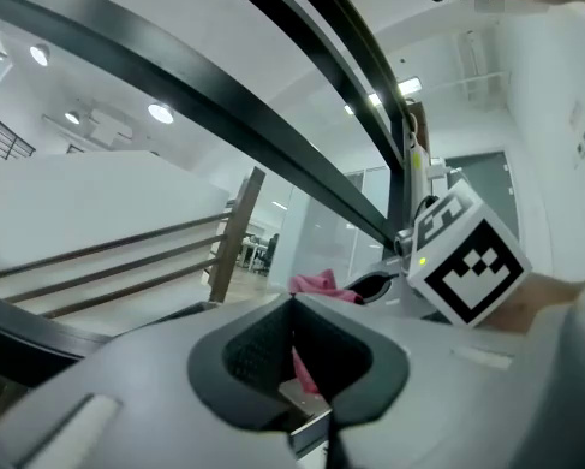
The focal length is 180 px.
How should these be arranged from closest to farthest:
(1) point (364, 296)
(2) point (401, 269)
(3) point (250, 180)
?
(2) point (401, 269)
(1) point (364, 296)
(3) point (250, 180)

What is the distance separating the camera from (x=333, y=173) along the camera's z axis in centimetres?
18.0

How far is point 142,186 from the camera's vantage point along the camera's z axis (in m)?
1.01

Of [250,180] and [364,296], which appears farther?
[250,180]

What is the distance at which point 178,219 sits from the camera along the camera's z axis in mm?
1201

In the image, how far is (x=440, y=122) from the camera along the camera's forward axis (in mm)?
1931

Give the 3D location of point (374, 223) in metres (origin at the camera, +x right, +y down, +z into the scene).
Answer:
(0.117, -0.014, 0.248)

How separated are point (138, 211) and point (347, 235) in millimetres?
2523

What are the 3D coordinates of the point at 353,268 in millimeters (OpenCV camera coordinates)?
(849, 490, 2477)

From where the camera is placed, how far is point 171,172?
3.734 feet

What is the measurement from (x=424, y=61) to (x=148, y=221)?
3623mm

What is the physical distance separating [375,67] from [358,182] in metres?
2.69

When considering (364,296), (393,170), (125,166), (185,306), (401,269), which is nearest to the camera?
(401,269)

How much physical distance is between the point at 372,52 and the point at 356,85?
0.18 metres

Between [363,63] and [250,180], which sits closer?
[363,63]

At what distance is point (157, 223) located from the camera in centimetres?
110.1

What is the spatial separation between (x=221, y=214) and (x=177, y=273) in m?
0.56

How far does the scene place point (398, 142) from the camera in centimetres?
38.3

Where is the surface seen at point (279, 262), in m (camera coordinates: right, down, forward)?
(-0.223, 0.481, 3.078)

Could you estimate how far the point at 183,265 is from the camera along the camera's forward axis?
1.23 metres

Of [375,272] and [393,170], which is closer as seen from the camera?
[375,272]

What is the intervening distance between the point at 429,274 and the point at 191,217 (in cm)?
145.5

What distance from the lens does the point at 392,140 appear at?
0.31 meters
